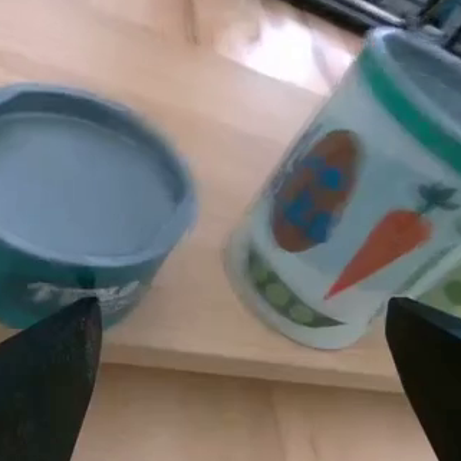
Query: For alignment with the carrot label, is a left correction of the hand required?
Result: no
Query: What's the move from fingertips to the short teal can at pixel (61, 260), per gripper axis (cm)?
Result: left by 4.2 cm, up by 1.6 cm, back by 0.6 cm
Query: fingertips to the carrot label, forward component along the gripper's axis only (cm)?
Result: 1.7 cm
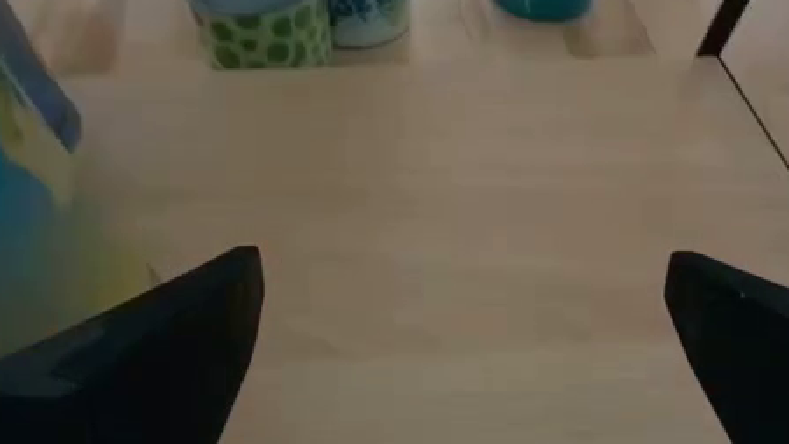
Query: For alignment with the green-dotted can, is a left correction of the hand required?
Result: yes
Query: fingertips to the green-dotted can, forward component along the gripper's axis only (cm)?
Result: 17.6 cm
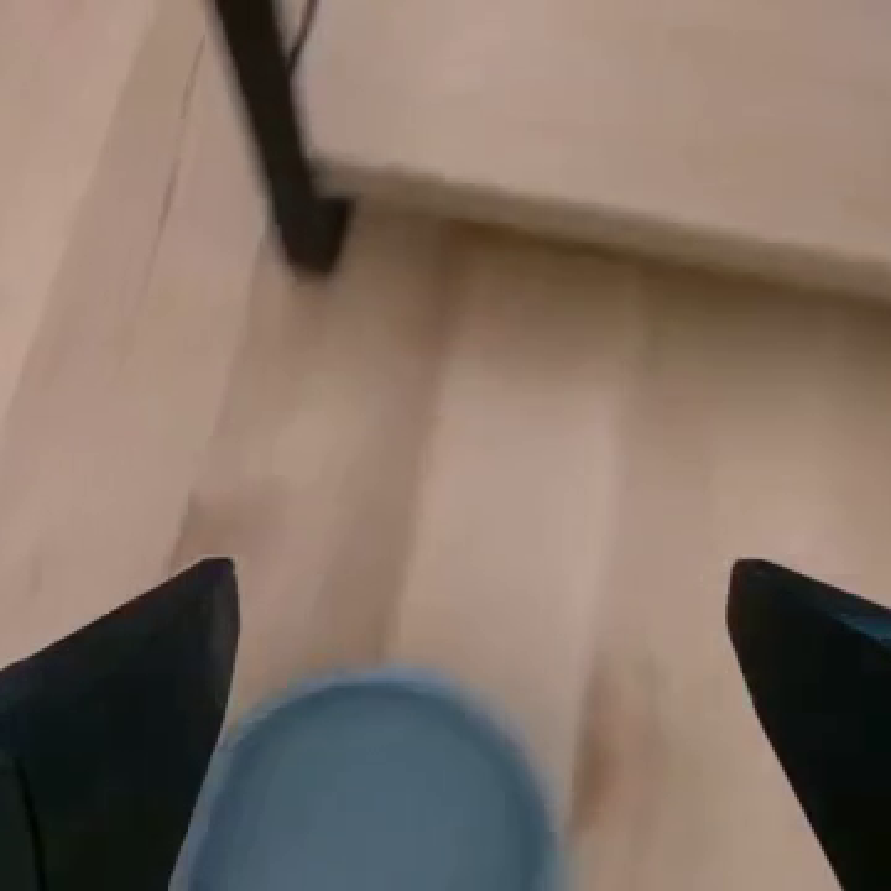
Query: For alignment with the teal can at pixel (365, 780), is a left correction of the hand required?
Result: yes
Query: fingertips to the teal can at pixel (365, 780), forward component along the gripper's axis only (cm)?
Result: 1.0 cm
